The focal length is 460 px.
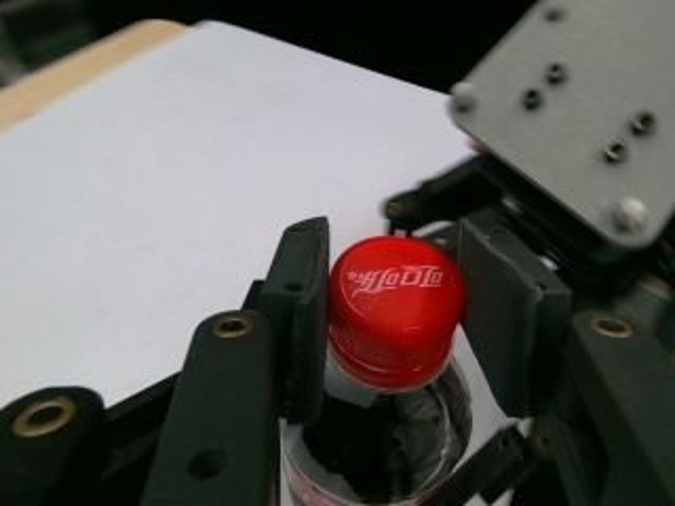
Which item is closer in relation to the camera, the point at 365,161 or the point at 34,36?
the point at 365,161

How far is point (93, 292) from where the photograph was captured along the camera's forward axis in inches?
12.65

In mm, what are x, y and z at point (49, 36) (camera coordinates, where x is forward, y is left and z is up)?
(1692, 1031, 776)

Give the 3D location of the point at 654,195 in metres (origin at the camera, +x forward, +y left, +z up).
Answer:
(0.102, -0.074, 0.014)

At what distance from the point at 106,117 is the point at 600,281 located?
0.453 m

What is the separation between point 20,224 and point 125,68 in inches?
9.03

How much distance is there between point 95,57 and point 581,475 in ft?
2.045

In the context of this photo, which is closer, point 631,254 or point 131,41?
point 631,254

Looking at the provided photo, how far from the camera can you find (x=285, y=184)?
0.399 metres

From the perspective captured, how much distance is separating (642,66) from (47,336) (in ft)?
1.103

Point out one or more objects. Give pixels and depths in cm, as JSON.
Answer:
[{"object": "red cap", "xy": [395, 306], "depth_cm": 9.3}]

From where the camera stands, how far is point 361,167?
420 mm

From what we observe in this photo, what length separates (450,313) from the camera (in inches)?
3.73

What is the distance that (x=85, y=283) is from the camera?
32.6 centimetres

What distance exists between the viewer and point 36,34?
66.56 inches

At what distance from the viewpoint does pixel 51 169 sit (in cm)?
39.6

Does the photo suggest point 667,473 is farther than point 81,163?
No

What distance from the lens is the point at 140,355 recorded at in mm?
294
